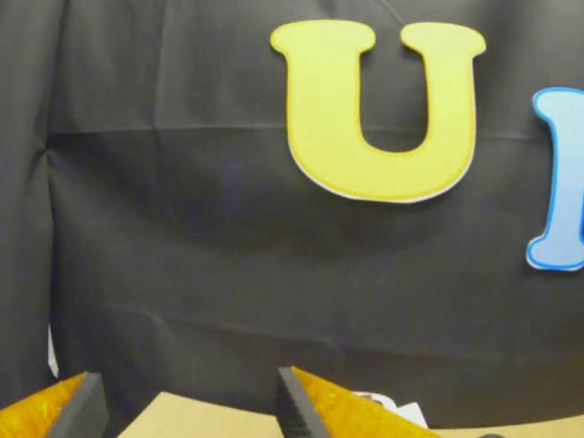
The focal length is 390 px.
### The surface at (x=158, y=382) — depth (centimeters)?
76 cm.

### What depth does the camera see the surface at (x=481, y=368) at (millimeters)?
612 mm.

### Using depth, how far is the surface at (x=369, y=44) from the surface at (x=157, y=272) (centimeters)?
61 cm.

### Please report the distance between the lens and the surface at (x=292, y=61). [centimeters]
60 cm.

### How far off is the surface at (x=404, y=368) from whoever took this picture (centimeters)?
64 cm.

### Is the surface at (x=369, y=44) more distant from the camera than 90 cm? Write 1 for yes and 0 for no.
0

